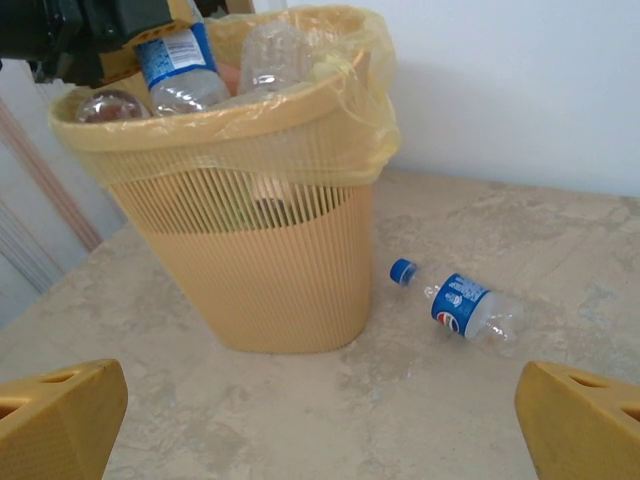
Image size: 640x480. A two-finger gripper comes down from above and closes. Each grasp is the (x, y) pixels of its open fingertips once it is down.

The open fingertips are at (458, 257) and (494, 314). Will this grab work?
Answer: No

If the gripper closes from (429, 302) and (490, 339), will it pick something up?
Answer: No

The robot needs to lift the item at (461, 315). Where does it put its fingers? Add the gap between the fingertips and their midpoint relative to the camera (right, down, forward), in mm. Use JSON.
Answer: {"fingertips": [[434, 293], [503, 328]], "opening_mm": 80, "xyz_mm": [160, 77, 420]}

